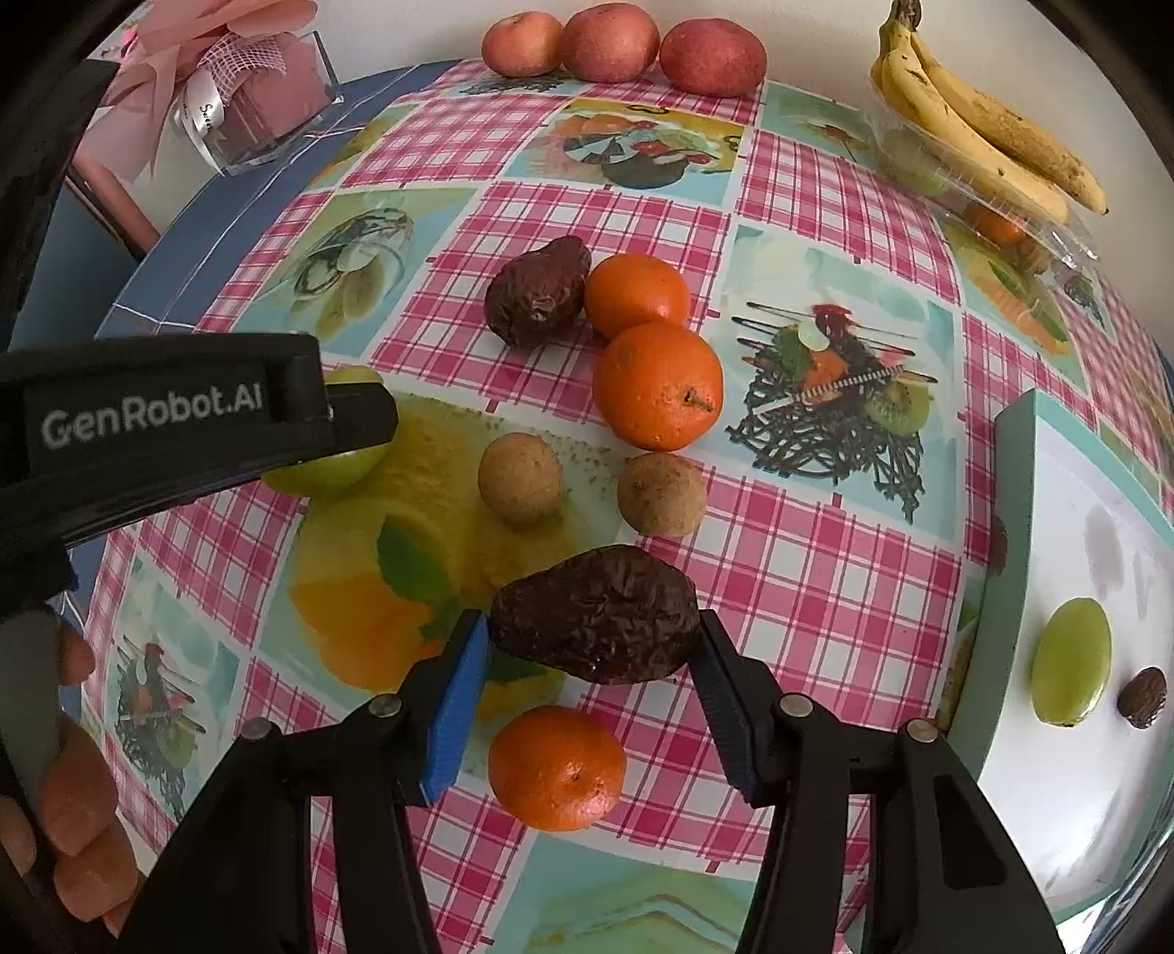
(1) To pass between the green fruit at pixel (328, 475) and the dark wrinkled avocado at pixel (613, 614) without going around either, which side of the green fruit at pixel (328, 475) should the fingers skim past, right or left?
A) left
B) right
Solution: B) right
(2) Which way does the dark wrinkled avocado slide in the picture if it's pulled toward the green fruit at pixel (328, 475), right or left?
A) right
B) left
Solution: B) left
